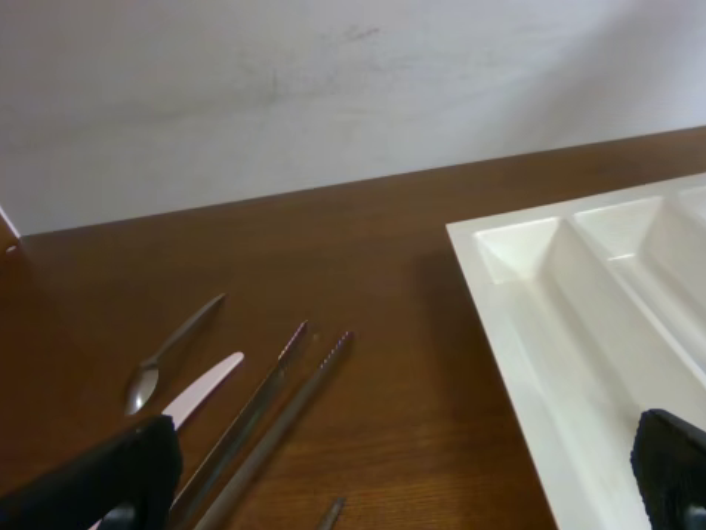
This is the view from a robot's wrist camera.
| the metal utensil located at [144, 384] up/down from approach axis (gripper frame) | Down by 16.9 cm. |
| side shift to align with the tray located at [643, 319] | Right by 13.7 cm. |
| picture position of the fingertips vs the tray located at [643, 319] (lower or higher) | Lower. |
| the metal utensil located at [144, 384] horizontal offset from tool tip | Left by 20.4 cm. |
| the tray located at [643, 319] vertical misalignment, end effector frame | Down by 7.9 cm. |
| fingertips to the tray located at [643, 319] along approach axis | 16.9 cm. |
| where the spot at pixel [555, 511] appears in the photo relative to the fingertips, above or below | Below. |
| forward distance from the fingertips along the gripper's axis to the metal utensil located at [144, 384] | 21.8 cm. |
